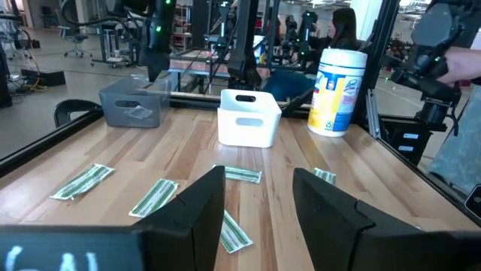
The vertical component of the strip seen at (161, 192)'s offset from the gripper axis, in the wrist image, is 15.0 cm down.
